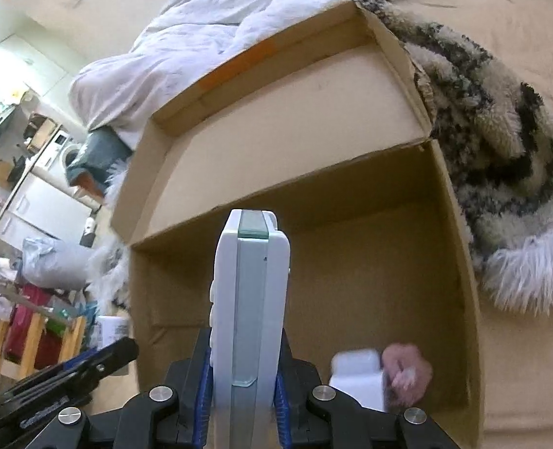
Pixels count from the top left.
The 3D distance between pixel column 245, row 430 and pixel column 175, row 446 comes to 3.8 cm.
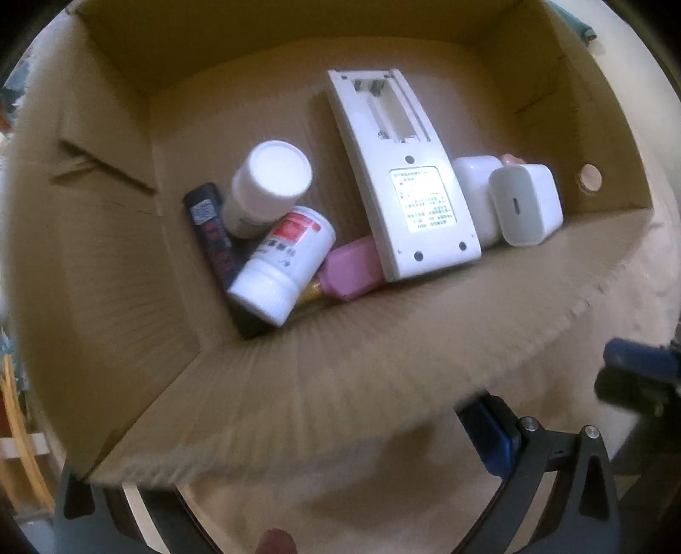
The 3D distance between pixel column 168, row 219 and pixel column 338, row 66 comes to 12.3 cm.
